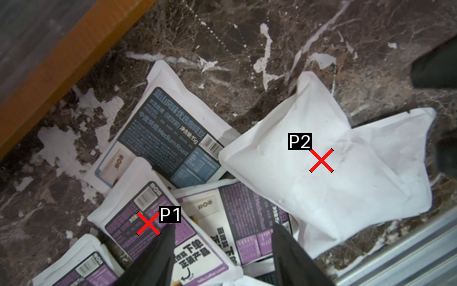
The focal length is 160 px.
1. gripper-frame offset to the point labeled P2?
It's 7.8 cm to the right, 1.9 cm up and 4.4 cm forward.
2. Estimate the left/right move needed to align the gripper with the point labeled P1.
Best guess: 6.4 cm to the left.
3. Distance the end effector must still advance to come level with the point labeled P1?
That'd be 3.1 cm.
